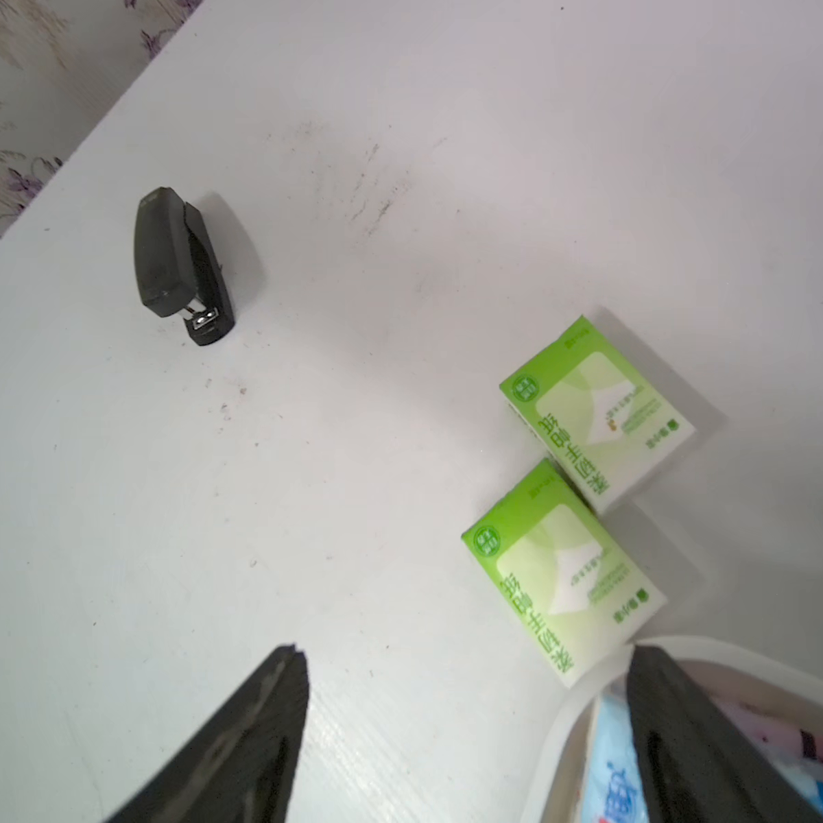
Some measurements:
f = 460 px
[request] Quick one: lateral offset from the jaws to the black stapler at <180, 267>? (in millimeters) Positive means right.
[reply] -165
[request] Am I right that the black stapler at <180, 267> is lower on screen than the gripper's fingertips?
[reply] no
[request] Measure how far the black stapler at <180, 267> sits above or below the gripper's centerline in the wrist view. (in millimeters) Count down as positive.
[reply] -36
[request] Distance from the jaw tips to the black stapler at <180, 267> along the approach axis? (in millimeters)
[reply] 215
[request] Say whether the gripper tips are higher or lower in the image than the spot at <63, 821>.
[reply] higher
